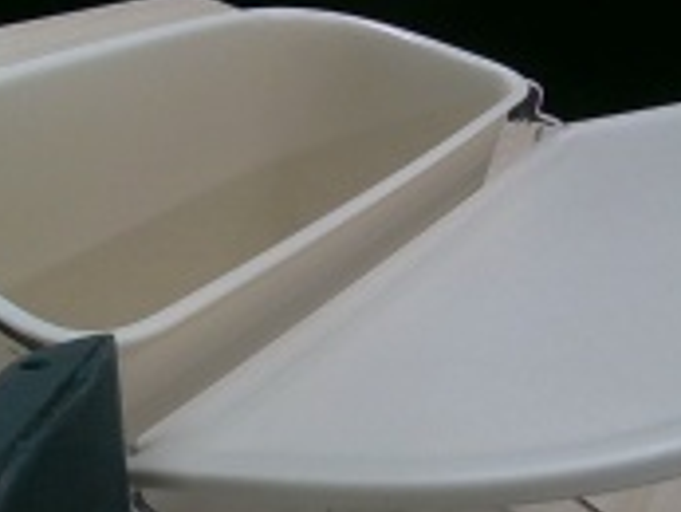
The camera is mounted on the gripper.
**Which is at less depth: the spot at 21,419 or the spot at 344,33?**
spot at 21,419

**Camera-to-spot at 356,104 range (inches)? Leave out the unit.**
9.4

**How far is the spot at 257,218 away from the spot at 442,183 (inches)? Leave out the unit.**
3.0

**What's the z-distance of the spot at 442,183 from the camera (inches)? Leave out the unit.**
7.1

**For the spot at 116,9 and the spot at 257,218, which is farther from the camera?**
spot at 116,9

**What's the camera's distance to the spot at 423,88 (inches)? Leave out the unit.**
9.1

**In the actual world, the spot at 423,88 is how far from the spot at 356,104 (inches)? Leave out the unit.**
0.8

